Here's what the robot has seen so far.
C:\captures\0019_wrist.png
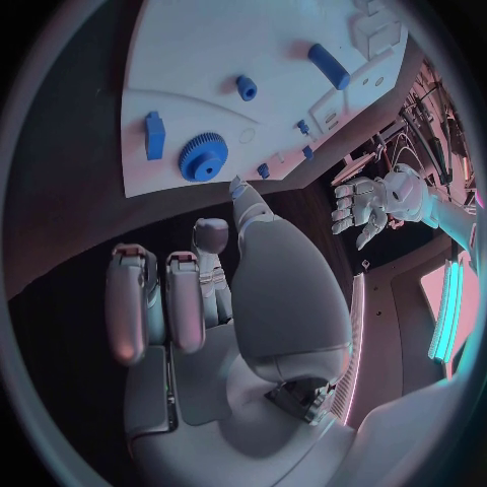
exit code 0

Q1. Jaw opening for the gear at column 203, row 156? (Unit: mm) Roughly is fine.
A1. 57

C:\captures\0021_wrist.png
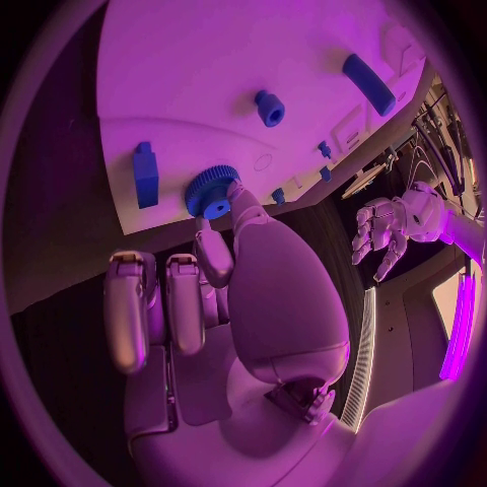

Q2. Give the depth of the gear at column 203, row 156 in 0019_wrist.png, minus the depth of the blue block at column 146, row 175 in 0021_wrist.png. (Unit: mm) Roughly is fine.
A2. 76

